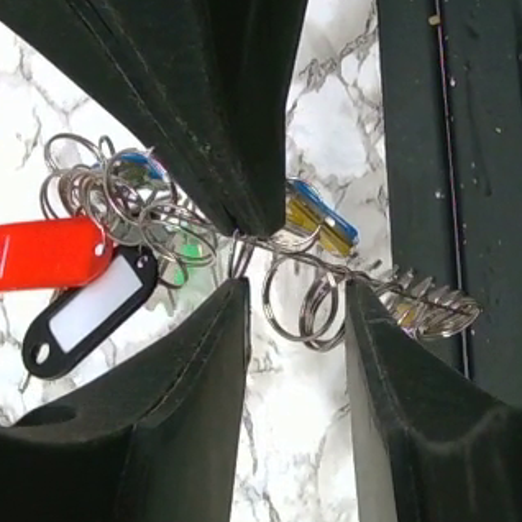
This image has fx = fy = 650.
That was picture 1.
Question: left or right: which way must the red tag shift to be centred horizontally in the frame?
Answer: right

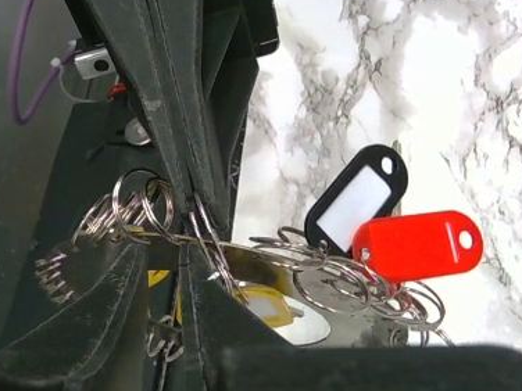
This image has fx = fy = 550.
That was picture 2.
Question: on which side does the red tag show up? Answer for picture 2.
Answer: right

